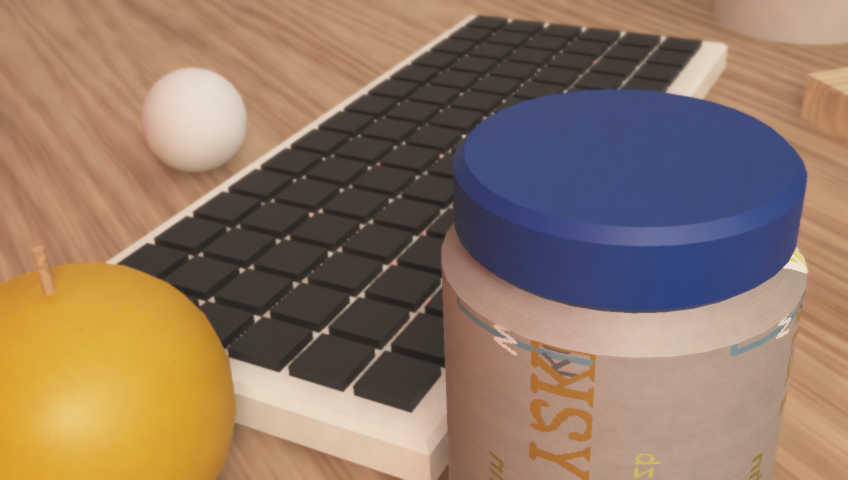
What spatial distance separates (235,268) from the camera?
0.29 meters

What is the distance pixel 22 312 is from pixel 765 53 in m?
0.39

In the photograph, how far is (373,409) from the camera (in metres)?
0.24

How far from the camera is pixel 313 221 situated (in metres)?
0.32

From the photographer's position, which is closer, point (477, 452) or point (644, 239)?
point (644, 239)

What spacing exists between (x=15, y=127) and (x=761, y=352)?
371mm

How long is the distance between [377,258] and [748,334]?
157 millimetres

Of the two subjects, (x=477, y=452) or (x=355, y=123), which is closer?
(x=477, y=452)

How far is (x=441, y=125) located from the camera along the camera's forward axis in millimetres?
381

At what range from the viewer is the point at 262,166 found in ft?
1.16

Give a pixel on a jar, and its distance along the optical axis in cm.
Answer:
(621, 290), 14.8 cm

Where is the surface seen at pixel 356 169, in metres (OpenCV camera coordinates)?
(-0.024, -0.025, 0.349)

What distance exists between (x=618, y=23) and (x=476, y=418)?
15.60 inches

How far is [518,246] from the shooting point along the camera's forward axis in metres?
0.15

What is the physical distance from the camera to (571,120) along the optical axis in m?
0.18

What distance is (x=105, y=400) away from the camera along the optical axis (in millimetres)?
189

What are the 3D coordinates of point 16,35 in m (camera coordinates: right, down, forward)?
(-0.226, -0.113, 0.554)
